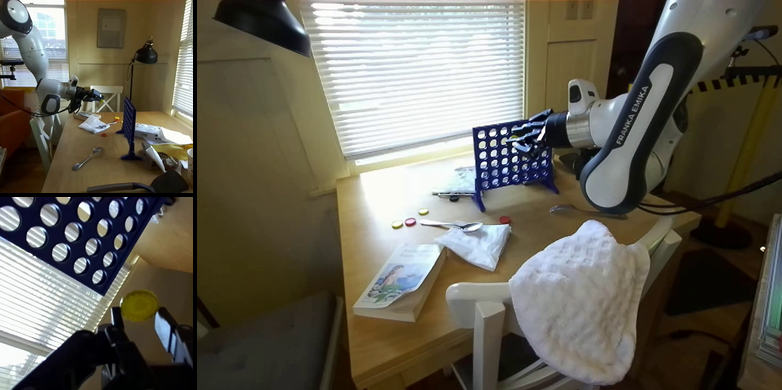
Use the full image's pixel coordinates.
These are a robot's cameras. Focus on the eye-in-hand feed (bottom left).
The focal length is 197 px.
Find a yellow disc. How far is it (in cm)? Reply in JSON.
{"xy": [139, 305], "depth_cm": 15.4}
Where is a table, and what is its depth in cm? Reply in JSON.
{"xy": [180, 245], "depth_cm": 59.4}
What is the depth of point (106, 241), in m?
0.288
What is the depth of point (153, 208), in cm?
30.5
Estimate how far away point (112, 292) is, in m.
1.006
